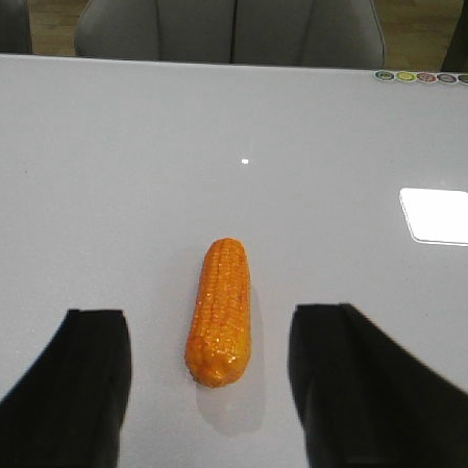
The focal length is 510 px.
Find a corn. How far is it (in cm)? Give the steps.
Pixel: (219, 337)
Edges: (194, 312), (249, 312)
Apparent size = 249 - 194 = 55 px
True size ~ 4.1 cm
Depth = focal length * true size / apparent size = 510 * 4.1 / 55 = 38.0 cm
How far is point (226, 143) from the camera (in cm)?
59.6
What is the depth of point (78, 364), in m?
0.091
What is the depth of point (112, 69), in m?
0.721
